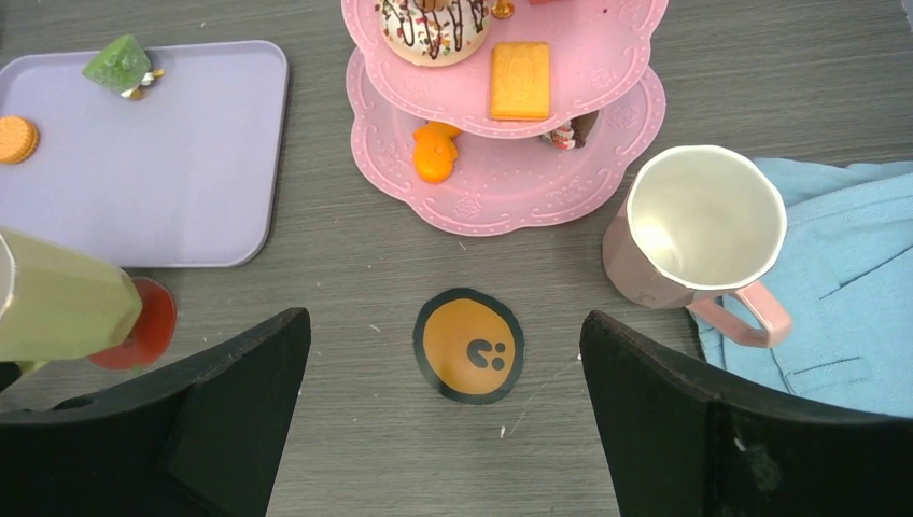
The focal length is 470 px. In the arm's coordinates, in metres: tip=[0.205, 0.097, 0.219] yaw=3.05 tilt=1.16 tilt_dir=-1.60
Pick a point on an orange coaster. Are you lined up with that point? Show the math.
Orange coaster: at (471, 345)
Going straight down, the gripper lands at: (483, 364)
Gap right in the image ≈ -0.008 m
Gap up in the image ≈ 0.015 m
Image right, in the arm's axes = (cos(yaw), sin(yaw)) = (cos(3.05), sin(3.05)) = (-0.996, 0.091)
Image up, in the arm's axes = (-sin(yaw), cos(yaw)) = (-0.091, -0.996)
Move = gap right × image right + gap up × image up = -0.008 × (-0.996, 0.091) + 0.015 × (-0.091, -0.996) = (0.007, -0.016) m
Target = tip + move = (0.205, 0.097) + (0.007, -0.016) = (0.212, 0.081) m
Length of the move = √(0.007² + (-0.016)²) = 0.017 m
Lined up (within 0.02 m)? 0.017 < 0.02, so yes
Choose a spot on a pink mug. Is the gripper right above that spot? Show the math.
Pink mug: at (701, 226)
Going straight down, the gripper lands at: (483, 364)
Gap right in the image ≈ 0.153 m
Gap up in the image ≈ 0.087 m
Image right, in the arm's axes = (cos(yaw), sin(yaw)) = (cos(3.05), sin(3.05)) = (-0.996, 0.091)
Image up, in the arm's axes = (-sin(yaw), cos(yaw)) = (-0.091, -0.996)
Move = gap right × image right + gap up × image up = 0.153 × (-0.996, 0.091) + 0.087 × (-0.091, -0.996) = (-0.160, -0.073) m
Target = tip + move = (0.205, 0.097) + (-0.160, -0.073) = (0.045, 0.024) m
Length of the move = √((-0.160)² + (-0.073)²) = 0.176 m
Lined up (within 0.02 m)? 0.176 ≥ 0.02, so no
